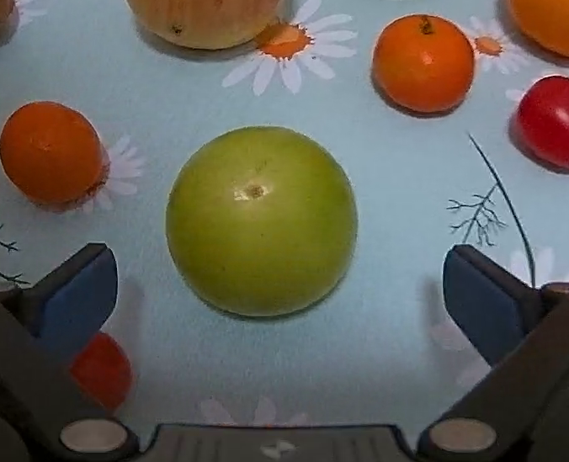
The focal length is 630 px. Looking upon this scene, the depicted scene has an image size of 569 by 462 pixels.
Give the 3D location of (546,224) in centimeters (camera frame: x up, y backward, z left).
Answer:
(0.0, -20.2, -8.9)

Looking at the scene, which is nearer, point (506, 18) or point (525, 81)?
point (525, 81)

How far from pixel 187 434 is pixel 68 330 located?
0.06 meters

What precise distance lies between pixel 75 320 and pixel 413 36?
6.24 inches

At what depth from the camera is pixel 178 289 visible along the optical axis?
196 millimetres

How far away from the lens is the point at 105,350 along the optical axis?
0.539 feet

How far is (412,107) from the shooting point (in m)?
0.22

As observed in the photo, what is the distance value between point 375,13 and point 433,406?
0.17m

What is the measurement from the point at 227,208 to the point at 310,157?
25 mm

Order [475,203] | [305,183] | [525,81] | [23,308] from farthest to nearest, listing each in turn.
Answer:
1. [525,81]
2. [475,203]
3. [305,183]
4. [23,308]

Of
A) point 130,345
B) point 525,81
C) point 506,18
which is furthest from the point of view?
point 506,18

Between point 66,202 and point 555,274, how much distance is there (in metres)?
0.17

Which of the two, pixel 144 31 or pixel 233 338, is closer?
pixel 233 338

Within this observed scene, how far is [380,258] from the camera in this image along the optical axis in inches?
7.85

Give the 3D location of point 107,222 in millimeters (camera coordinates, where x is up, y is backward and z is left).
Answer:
(2, -211, 61)

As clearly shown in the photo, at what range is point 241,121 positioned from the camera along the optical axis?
0.23 m

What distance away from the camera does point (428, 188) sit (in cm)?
21.4

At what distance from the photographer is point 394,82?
22.1cm

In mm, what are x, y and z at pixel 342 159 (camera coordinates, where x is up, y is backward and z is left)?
(25, -222, -21)

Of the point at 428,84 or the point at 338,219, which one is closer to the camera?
the point at 338,219

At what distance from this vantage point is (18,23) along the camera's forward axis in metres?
0.27

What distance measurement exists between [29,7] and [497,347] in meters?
0.27

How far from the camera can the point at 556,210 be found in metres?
0.20
